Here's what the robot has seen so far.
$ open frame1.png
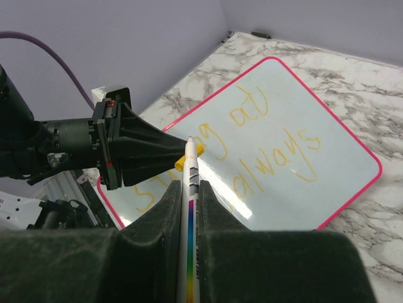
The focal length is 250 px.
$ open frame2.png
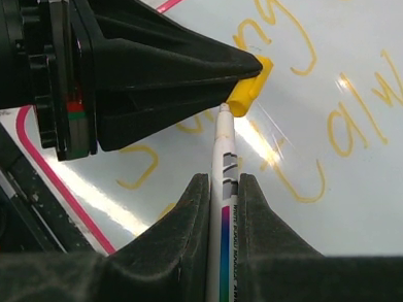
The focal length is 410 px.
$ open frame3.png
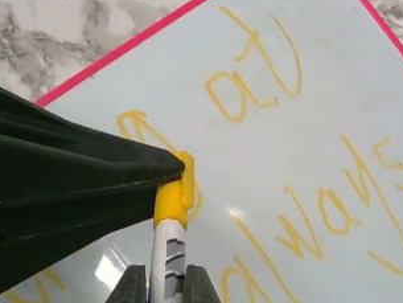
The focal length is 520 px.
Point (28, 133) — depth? 6.6 in.
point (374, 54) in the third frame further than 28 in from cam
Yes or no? No.
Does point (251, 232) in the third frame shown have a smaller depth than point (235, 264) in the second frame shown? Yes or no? No.
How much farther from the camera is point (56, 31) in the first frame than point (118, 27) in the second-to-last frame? 16.4 in.
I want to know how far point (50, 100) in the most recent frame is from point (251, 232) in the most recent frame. 5.7 in.
